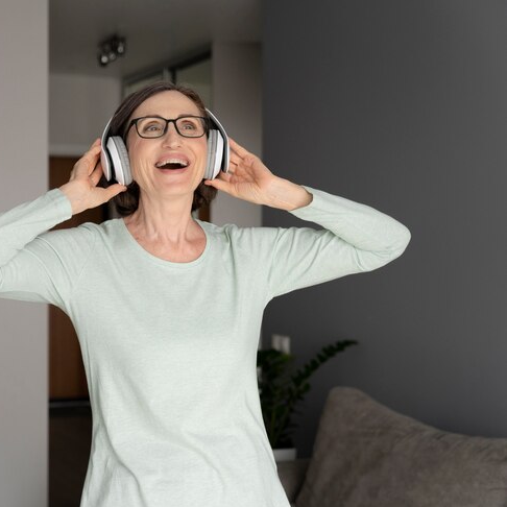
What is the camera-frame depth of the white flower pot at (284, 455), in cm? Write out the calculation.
Opposite edges: (274, 455), (296, 454)
Real size across the view: about 9.8 cm
Size in the image = sqrt((296 - 274)^2 + (455 - 454)^2) = 22 px
Focal length: about 860 px
Distance = focal length * real size / size in the image = 860 * 9.8 / 22 = 383.1 cm
